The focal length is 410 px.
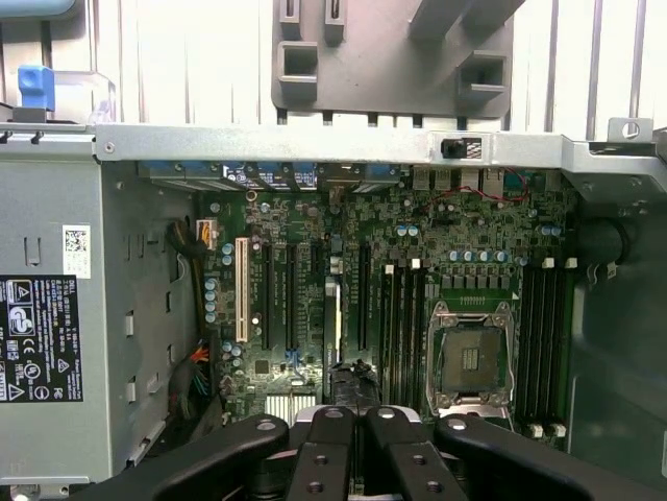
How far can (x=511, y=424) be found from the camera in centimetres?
35.8

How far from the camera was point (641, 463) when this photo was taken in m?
0.284

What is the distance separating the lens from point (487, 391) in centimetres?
36.1

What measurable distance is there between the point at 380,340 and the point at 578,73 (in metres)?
0.298

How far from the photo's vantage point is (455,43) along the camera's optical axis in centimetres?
35.4

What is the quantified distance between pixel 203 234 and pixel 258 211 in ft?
0.168

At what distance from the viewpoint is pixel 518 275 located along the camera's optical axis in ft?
1.171

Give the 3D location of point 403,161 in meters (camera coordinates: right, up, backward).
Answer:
(0.034, 0.045, -0.196)

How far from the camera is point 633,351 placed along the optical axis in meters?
0.294

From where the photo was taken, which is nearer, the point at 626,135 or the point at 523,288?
the point at 626,135

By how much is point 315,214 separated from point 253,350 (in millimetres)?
127

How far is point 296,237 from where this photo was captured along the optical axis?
1.138 ft

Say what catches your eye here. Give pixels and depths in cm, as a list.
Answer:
- narrow strip (334,314): 28.4 cm
- socket (470,356): 35.9 cm

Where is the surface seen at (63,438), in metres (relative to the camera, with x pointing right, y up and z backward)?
(-0.137, -0.093, -0.206)

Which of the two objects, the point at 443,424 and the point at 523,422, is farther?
the point at 523,422

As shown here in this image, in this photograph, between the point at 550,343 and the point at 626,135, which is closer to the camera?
the point at 626,135

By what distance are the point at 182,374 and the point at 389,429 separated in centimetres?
22.7

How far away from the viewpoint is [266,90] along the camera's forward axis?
0.358m
